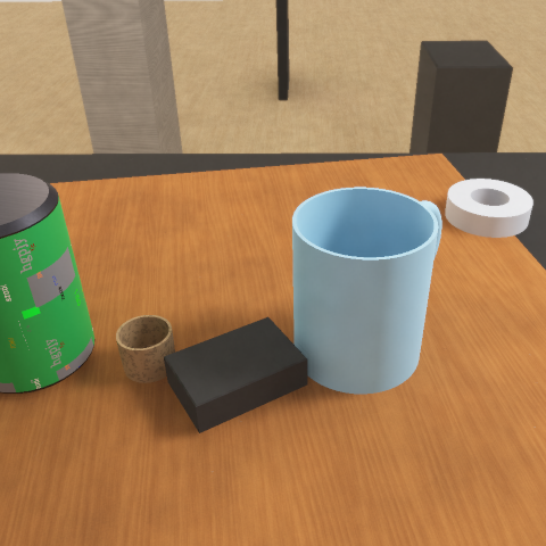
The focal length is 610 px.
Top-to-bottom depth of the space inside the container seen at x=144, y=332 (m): 0.022
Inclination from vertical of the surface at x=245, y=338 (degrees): 90
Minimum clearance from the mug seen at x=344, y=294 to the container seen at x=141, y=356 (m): 0.073
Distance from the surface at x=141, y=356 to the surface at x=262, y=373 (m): 0.072
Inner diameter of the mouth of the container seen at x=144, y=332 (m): 0.029
